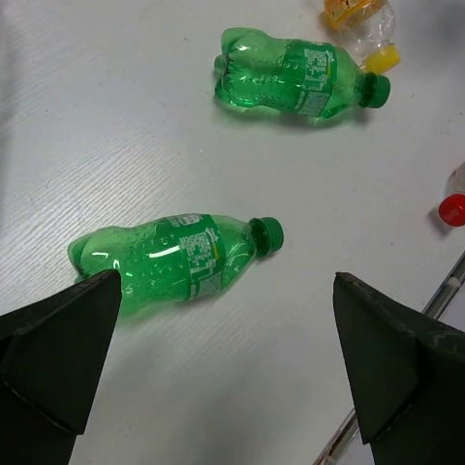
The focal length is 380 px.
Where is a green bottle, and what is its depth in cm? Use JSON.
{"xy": [314, 79], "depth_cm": 31.2}
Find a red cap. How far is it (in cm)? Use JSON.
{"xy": [457, 210], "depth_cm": 35.8}
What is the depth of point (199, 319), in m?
0.305
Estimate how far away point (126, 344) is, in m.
0.285
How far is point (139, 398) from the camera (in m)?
0.281
